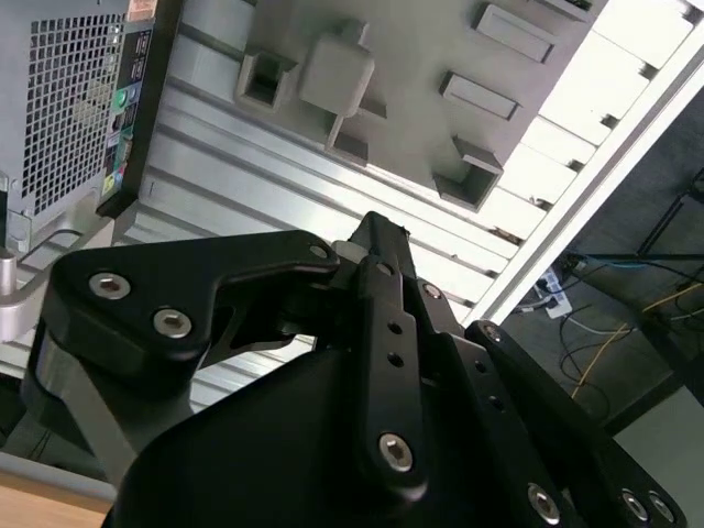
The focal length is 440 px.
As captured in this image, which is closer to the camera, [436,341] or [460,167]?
[436,341]

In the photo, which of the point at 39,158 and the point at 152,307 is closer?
the point at 152,307

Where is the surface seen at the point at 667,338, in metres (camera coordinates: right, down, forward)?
(0.953, 0.233, 1.296)

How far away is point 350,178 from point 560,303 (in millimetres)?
1239

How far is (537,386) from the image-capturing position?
107 mm

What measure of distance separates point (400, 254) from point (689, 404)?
1.799m

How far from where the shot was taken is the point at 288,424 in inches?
2.77

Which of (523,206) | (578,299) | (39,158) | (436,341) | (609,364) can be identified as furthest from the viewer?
(609,364)

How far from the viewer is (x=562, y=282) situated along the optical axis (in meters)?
1.351

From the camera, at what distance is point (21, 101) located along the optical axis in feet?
0.649

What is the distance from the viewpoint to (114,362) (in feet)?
0.231

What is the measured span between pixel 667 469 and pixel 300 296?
1874 mm

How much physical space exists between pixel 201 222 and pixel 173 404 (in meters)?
0.343

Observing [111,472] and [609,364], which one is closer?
[111,472]

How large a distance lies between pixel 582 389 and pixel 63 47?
5.943ft

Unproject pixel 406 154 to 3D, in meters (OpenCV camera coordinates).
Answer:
(0.045, -0.085, 0.348)

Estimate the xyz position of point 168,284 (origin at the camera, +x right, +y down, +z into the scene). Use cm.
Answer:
(-3.4, 0.4, 8.1)

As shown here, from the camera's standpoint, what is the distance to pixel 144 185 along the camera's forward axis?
377 millimetres

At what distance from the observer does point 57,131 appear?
23.7 cm

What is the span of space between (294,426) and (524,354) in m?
0.074

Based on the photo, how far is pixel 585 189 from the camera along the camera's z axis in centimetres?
36.8

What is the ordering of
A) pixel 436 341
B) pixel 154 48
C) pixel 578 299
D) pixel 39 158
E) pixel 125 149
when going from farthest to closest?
pixel 578 299 > pixel 125 149 > pixel 154 48 > pixel 39 158 > pixel 436 341

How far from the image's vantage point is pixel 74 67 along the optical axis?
227 mm
